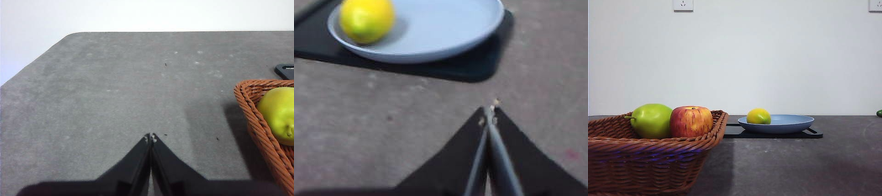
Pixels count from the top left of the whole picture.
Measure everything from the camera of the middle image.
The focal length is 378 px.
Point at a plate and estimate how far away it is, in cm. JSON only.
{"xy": [444, 23], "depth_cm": 46.3}
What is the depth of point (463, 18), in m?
0.472
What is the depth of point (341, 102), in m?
0.352
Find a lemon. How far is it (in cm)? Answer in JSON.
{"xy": [367, 15], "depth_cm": 39.4}
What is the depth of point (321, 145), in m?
0.306
